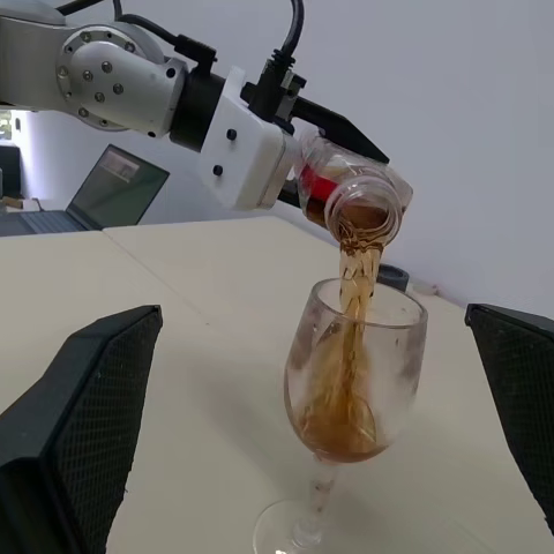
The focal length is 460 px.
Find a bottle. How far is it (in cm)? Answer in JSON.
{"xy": [352, 195], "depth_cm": 22.1}
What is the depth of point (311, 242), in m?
0.823
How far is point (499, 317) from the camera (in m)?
0.090
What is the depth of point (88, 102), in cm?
24.4
